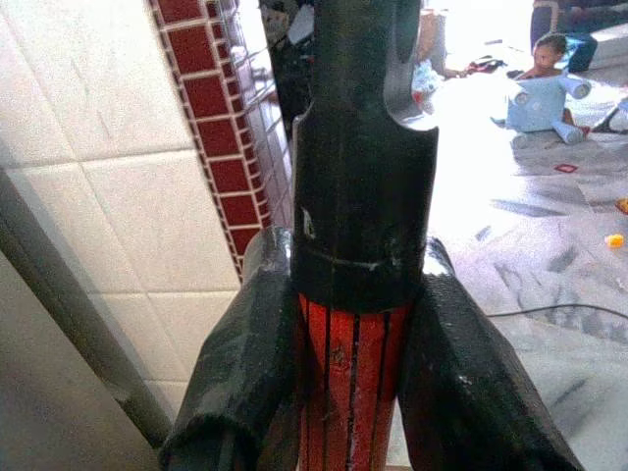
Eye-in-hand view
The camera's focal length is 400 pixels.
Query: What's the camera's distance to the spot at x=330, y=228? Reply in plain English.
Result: The spot at x=330, y=228 appears at a camera distance of 63 mm.
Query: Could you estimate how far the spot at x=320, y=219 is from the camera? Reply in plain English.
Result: The spot at x=320, y=219 is at a depth of 63 mm.
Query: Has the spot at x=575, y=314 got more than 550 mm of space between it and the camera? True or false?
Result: True.
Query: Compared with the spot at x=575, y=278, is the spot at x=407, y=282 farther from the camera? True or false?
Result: False.
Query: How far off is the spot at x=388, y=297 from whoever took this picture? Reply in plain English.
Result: The depth of the spot at x=388, y=297 is 66 mm.
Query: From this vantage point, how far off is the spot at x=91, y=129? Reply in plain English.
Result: From the lens, the spot at x=91, y=129 is about 481 mm away.
